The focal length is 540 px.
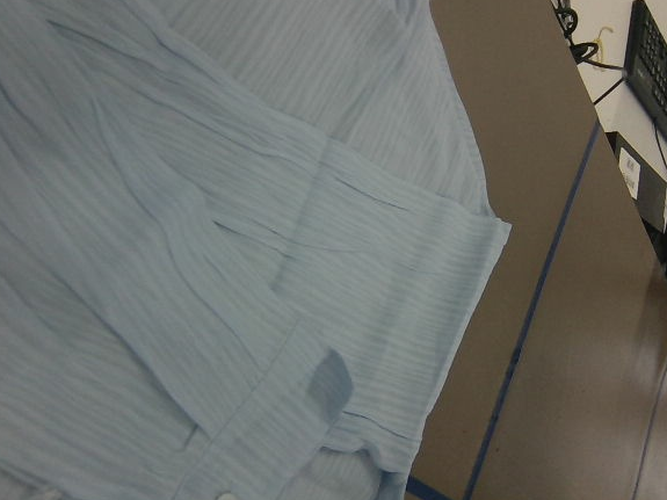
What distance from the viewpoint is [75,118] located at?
0.197 meters

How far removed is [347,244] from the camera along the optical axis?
0.982 feet

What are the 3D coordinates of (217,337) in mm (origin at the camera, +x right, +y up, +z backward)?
(-51, -38, -239)

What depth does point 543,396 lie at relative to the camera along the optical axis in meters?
0.486

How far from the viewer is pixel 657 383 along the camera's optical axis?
0.733 meters

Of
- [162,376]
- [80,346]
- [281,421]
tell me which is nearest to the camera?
[80,346]

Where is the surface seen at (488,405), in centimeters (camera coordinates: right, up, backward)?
(12.1, -12.1, -42.0)

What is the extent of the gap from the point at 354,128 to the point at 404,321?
121 millimetres

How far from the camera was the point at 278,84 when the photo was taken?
26.4 centimetres

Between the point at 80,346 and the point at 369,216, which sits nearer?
the point at 80,346

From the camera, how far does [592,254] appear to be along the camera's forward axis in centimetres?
55.0

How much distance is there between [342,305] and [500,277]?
0.586 ft

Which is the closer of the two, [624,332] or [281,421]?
[281,421]

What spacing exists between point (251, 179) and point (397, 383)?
154mm

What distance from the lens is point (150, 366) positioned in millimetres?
219

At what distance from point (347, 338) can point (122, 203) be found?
14.4cm

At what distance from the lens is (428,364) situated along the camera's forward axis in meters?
0.341

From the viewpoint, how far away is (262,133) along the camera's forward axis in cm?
25.7

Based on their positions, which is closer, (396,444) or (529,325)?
(396,444)

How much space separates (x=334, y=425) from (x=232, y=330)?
83mm

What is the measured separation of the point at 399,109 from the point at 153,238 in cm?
17.5

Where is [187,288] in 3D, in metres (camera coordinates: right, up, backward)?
(-0.062, -0.016, -0.230)

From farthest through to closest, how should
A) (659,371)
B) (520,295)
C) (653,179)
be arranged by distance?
(653,179), (659,371), (520,295)
